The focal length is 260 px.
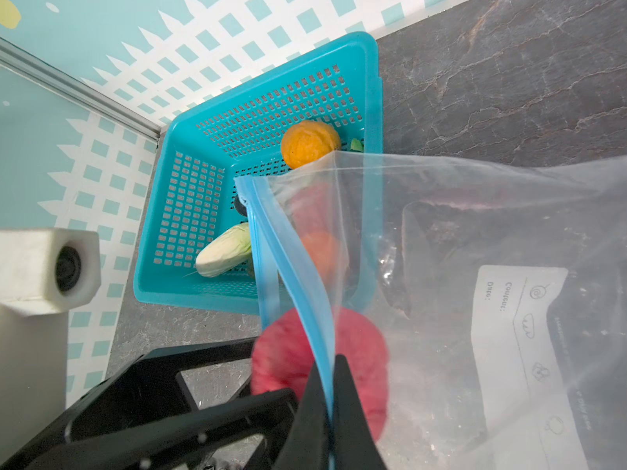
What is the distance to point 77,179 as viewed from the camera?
24.22 inches

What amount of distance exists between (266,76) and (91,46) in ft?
1.400

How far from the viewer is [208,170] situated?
459 millimetres

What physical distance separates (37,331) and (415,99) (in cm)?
37.2

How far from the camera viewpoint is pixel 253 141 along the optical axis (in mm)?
421

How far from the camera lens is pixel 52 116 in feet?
1.914

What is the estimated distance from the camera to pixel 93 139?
64.0cm

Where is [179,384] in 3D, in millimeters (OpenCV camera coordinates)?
(-75, 79, 158)

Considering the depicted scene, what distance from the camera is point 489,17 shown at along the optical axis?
28.9cm

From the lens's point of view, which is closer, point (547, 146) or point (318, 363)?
point (318, 363)

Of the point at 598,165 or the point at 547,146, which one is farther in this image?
the point at 547,146

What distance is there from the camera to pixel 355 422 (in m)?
0.066

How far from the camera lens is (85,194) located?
62.6cm

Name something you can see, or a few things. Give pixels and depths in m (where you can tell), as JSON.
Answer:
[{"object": "blurred red fruit", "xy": [275, 357]}, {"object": "zip-top bag", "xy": [532, 227]}, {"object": "cabbage", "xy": [226, 253], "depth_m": 0.380}]

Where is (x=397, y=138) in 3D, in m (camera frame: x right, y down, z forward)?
(0.108, -0.115, 0.323)

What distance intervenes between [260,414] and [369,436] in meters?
0.057

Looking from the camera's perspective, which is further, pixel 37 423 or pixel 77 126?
pixel 77 126
